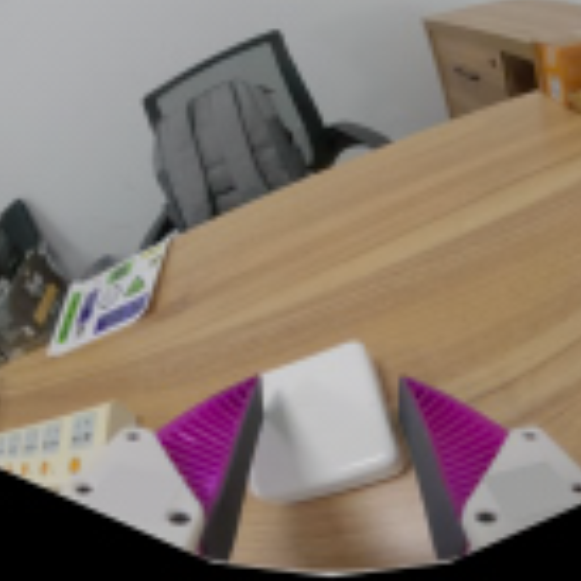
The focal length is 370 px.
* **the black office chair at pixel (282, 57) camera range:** 78.0 cm
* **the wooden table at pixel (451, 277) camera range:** 23.3 cm
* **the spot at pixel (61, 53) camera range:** 103.8 cm
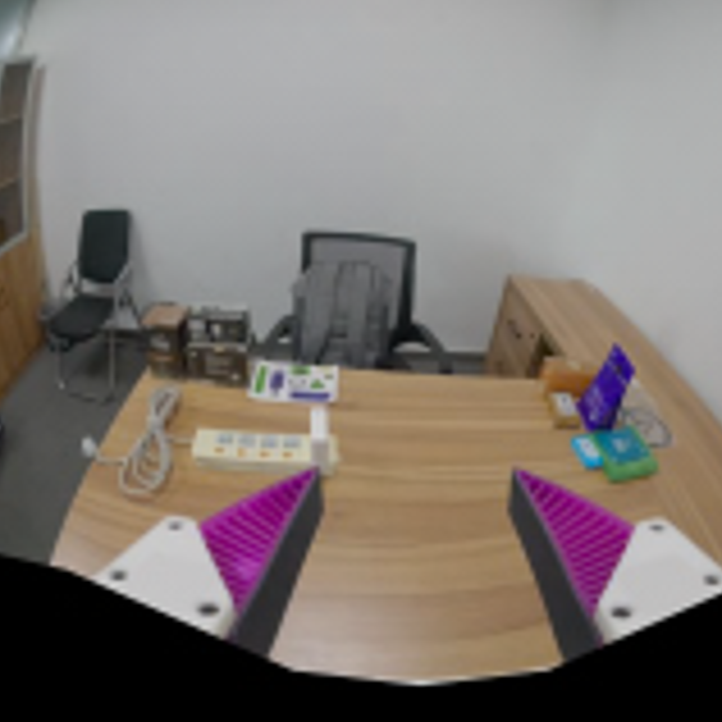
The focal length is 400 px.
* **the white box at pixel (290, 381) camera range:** 90.2 cm
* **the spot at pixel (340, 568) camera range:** 54.0 cm
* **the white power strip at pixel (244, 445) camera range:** 68.3 cm
